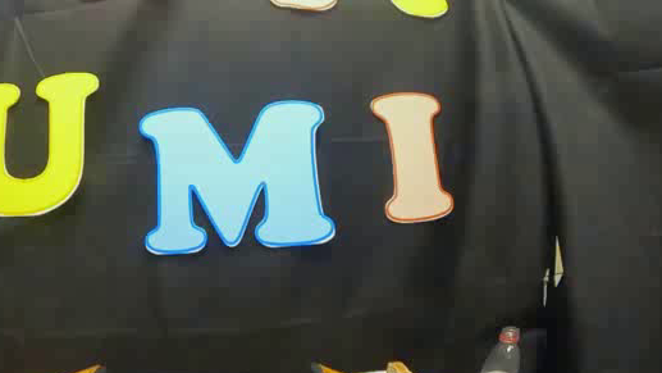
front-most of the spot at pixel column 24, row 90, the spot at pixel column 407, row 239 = The spot at pixel column 24, row 90.
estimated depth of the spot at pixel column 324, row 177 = 0.80m.
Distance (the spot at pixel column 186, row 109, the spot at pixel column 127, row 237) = 0.30m.
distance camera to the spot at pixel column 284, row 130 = 0.78m.
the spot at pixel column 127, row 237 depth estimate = 0.67m.
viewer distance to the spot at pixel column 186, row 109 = 0.73m.
